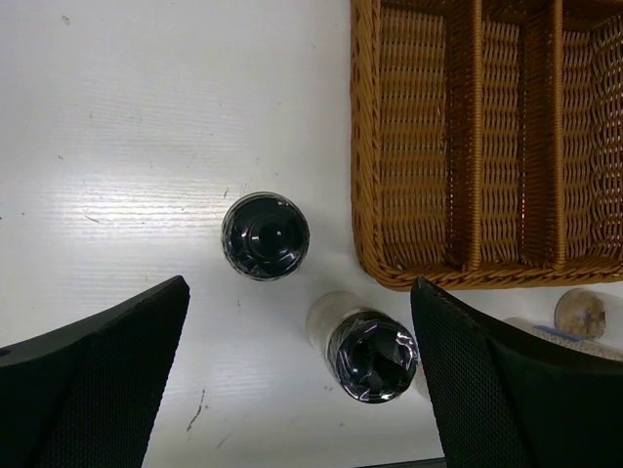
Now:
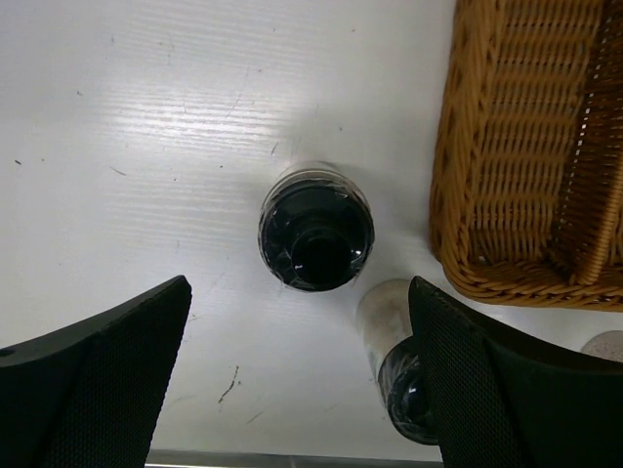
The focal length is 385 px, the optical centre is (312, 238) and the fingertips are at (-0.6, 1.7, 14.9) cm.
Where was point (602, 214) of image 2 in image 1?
[471, 216]
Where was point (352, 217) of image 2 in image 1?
[291, 216]
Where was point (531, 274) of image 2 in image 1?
[436, 270]
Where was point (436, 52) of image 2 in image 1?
[342, 117]
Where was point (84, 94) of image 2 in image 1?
[64, 158]
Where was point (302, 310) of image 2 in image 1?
[259, 328]
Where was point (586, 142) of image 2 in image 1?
[453, 170]
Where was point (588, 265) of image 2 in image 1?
[471, 254]
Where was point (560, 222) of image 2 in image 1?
[450, 232]
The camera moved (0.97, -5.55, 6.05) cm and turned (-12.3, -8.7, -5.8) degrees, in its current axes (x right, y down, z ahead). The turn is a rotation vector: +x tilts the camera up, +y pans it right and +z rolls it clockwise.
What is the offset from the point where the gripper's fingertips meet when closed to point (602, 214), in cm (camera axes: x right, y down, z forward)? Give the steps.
Same point in image 1: (471, 216)
Lens distortion: small
Without the rotation = (471, 216) rotated by (12.3, 8.7, 5.8) degrees = (558, 147)
Disparity in y = 147 - 214 = -67 px
Pixels from centre = 147 - 238 = -91 px
Depth = (focal length * move down - pixels from centre * move ahead) / disparity = (385 * (-5.55) - (-91) * 6.05) / (-67) = (-2136.75 - (-550.55)) / (-67) = -1586.2 / (-67) = 23.7 cm
Right of the camera ≈ 18.1 cm
Down from the camera ≈ -1.5 cm
From the fingertips = (right, down, depth) - fingertips = (18.1, -1.5, 23.7) - (-0.6, 1.7, 14.9) = (18.7, -3.2, 8.8) cm
Would closing now pinch that exact spot? no
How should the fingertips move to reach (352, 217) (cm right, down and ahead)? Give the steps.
Same point in image 1: (291, 216)
Lens distortion: small
Without the rotation = (291, 216) rotated by (12.3, 8.7, 5.8) degrees = (357, 131)
Disparity in y = 131 - 217 = -86 px
Pixels from centre = 131 - 238 = -107 px
Depth = (focal length * move down - pixels from centre * move ahead) / disparity = (385 * (-5.55) - (-107) * 6.05) / (-86) = (-2136.75 - (-647.35)) / (-86) = -1489.4 / (-86) = 17.3 cm
Right of the camera = (x - centre x) * depth / focal length = (352 - 312) * 17.3 / 385 = 1.8 cm
Down from the camera = (y - centre y) * depth / focal length = (217 - 238) * 17.3 / 385 = -0.9 cm
From the fingertips = (right, down, depth) - fingertips = (1.8, -0.9, 17.3) - (-0.6, 1.7, 14.9) = (2.4, -2.6, 2.4) cm
Would closing now pinch that exact spot? no
